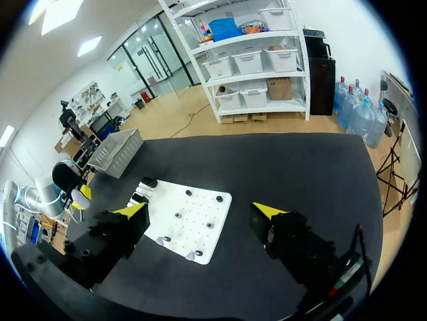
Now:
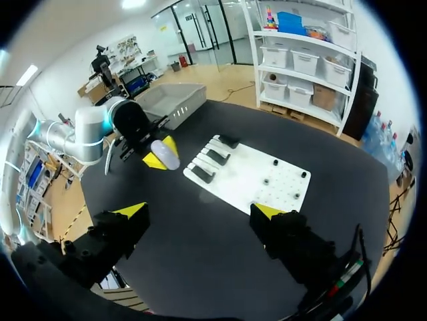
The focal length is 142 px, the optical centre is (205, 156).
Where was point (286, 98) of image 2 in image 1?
[243, 104]
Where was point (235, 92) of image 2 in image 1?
[196, 115]
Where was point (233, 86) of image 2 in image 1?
[193, 109]
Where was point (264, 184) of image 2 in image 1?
[177, 218]
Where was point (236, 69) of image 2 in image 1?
[194, 90]
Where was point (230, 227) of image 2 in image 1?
[154, 260]
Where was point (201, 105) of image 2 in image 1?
[138, 148]
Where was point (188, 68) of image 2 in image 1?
[151, 102]
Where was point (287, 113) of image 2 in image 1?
[249, 118]
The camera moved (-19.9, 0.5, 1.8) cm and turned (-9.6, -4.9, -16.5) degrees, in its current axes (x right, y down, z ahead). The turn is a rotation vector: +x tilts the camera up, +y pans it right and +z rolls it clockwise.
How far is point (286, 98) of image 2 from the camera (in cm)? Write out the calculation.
In image 1: (243, 104)
Lens distortion: too large to triangulate
Estimated depth ≈ 139.5 cm
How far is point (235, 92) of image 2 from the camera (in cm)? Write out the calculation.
In image 1: (196, 115)
Lens distortion: too large to triangulate
Estimated depth ≈ 205.7 cm
